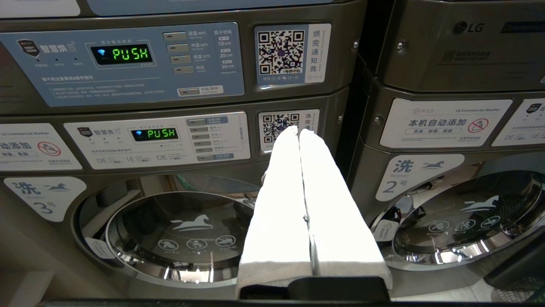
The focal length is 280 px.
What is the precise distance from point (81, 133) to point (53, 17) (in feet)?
0.598

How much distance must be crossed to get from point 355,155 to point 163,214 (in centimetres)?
46.4

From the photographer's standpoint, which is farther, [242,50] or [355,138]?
[355,138]

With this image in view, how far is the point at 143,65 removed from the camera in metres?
0.372

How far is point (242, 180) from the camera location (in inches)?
22.31

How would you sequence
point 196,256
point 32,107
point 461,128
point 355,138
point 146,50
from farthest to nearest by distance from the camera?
point 196,256
point 355,138
point 461,128
point 32,107
point 146,50

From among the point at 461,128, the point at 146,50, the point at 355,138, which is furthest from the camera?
the point at 355,138

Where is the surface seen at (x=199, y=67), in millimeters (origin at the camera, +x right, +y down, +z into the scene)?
(-102, -122, 381)

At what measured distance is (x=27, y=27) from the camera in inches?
13.07

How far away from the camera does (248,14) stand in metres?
0.342

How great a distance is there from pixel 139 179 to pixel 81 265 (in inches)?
20.34

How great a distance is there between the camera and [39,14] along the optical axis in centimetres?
32.2

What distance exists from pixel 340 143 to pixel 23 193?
2.203 ft

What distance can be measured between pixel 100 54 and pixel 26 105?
16.2 cm

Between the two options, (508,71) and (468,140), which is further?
(468,140)

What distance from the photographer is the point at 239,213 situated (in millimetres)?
670

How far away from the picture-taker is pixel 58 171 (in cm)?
51.4

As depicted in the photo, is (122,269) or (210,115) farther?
(122,269)

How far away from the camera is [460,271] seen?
1034mm

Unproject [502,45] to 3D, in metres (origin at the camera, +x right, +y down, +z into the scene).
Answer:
(0.323, -0.156, 0.393)

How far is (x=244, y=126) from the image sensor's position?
0.466 metres

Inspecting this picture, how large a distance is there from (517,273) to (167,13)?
1486 mm

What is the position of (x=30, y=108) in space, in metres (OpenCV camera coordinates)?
(-0.363, -0.072, 0.412)
